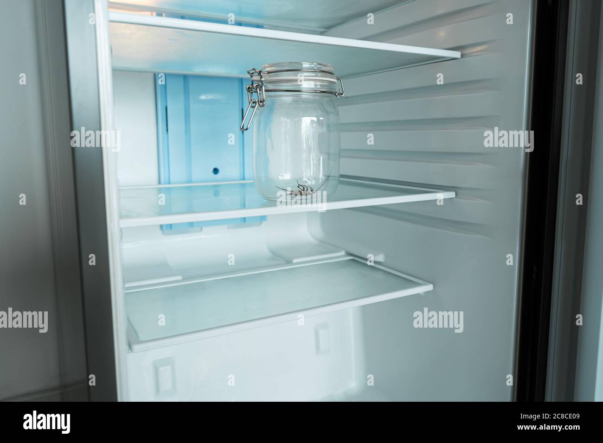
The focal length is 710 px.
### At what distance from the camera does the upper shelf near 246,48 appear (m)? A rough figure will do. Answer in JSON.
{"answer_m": 0.87}

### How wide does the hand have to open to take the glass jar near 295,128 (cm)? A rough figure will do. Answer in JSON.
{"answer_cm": 12}

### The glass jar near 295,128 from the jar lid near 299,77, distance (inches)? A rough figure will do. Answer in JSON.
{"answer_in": 3}

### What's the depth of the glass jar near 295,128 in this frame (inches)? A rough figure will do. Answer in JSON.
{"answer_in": 36}

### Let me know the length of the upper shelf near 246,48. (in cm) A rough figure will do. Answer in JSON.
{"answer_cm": 42}

